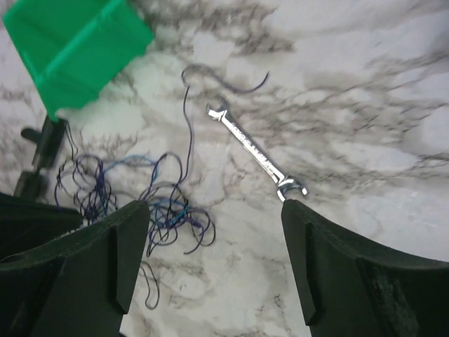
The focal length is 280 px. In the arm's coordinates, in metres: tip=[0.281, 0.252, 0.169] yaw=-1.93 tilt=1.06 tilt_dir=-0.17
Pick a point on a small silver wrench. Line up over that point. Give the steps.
Small silver wrench: at (285, 182)
Spot straight below the gripper: (266, 209)
Offset right in the picture ≈ 0.022 m
Offset up in the picture ≈ 0.027 m
Picture right, in the arm's axes = (cos(yaw), sin(yaw)) = (cos(-1.93), sin(-1.93)) = (-0.352, -0.936)
Picture up, in the arm's axes = (-sin(yaw), cos(yaw)) = (0.936, -0.352)
Move = offset right × picture right + offset up × picture up = 0.022 × (-0.352, -0.936) + 0.027 × (0.936, -0.352) = (0.018, -0.030) m
Target = tip + move = (0.281, 0.252) + (0.018, -0.030) = (0.299, 0.222) m
Distance to move = √(0.018² + (-0.030)²) = 0.035 m
Already lined up (within 0.02 m)? 0.035 ≥ 0.02, so no
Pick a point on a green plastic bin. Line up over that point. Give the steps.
Green plastic bin: at (74, 45)
Spot straight below the gripper: (266, 209)
Offset right in the picture ≈ -0.183 m
Offset up in the picture ≈ 0.176 m
Picture right, in the arm's axes = (cos(yaw), sin(yaw)) = (cos(-1.93), sin(-1.93)) = (-0.352, -0.936)
Picture up, in the arm's axes = (-sin(yaw), cos(yaw)) = (0.936, -0.352)
Move = offset right × picture right + offset up × picture up = -0.183 × (-0.352, -0.936) + 0.176 × (0.936, -0.352) = (0.229, 0.109) m
Target = tip + move = (0.281, 0.252) + (0.229, 0.109) = (0.510, 0.361) m
Distance to move = √(0.229² + 0.109²) = 0.254 m
Already lined up (within 0.02 m)? 0.254 ≥ 0.02, so no
